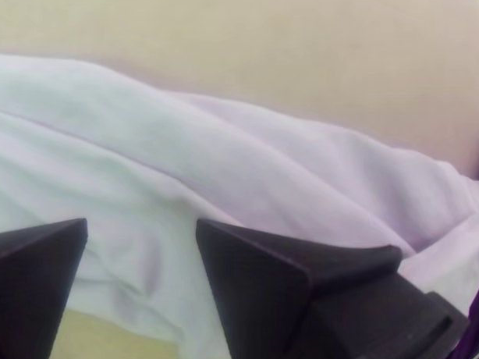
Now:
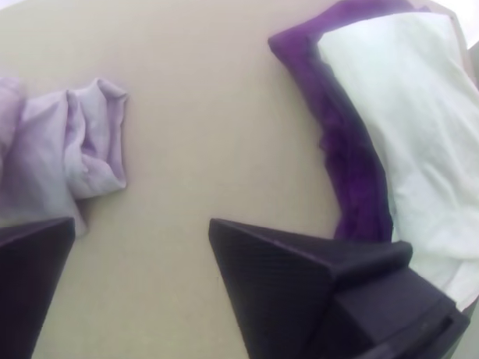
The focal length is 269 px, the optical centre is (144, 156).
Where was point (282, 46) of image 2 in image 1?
out of view
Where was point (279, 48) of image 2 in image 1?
out of view
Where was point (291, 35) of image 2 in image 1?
out of view
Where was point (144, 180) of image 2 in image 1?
hidden
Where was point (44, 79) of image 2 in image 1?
[77, 20]
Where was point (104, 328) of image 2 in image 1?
out of view
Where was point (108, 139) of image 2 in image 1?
hidden
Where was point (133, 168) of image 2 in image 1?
hidden
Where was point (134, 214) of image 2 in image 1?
hidden
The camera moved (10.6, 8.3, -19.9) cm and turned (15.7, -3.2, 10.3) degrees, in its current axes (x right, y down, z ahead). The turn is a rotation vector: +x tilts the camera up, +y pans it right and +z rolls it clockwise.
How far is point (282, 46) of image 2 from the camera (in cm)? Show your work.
Same point in image 1: out of view, so can't triangulate
Depth by eye ≈ 22.2 cm
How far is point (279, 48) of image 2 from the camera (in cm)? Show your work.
Same point in image 1: out of view, so can't triangulate
Depth by eye ≈ 22.4 cm
